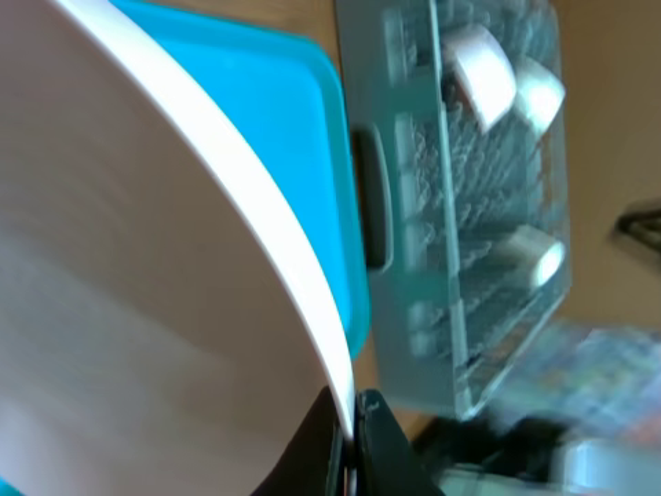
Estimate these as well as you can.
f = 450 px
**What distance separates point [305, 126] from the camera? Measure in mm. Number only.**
412

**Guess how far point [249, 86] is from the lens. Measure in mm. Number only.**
360

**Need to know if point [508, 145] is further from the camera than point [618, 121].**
no

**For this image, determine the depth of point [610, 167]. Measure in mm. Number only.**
906

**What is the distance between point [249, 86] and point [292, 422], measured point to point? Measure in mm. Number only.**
308

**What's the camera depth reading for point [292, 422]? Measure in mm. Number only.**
111

